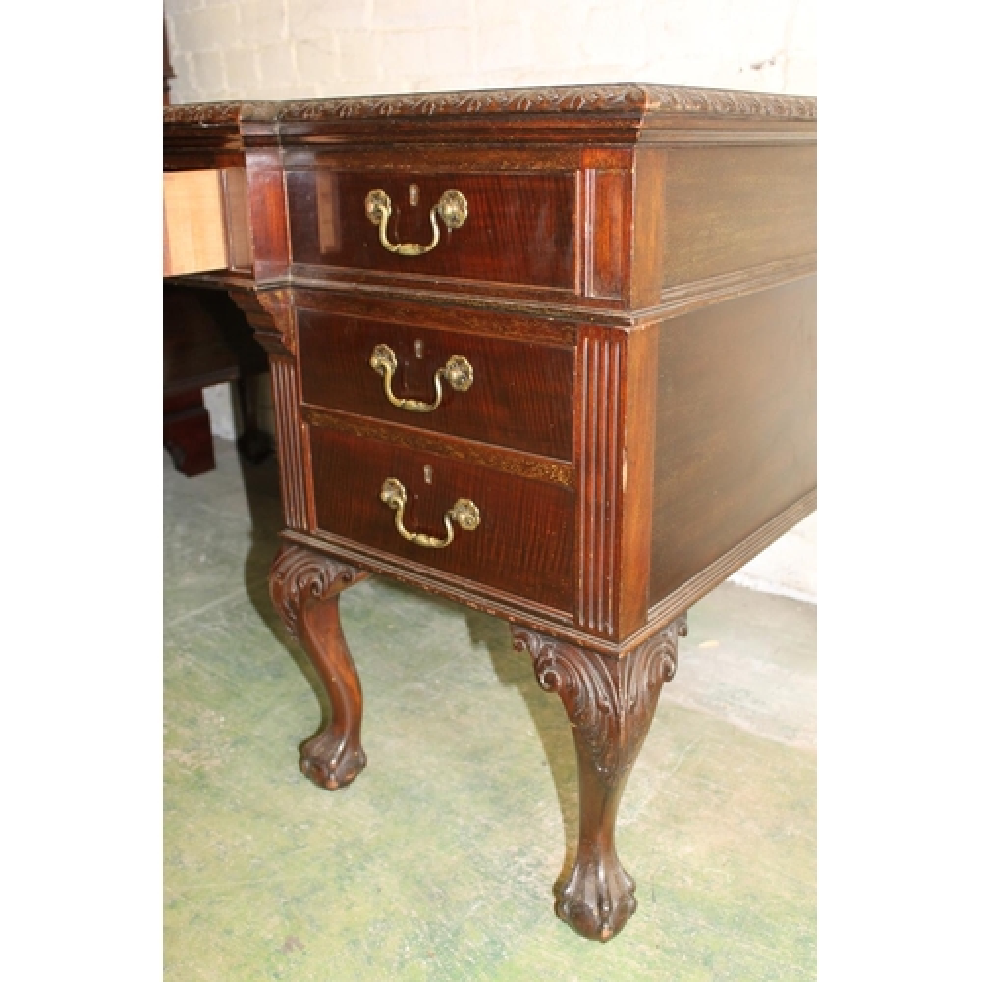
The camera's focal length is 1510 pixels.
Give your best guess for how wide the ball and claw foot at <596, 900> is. 0.09 meters.
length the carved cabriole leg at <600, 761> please 0.31 meters.
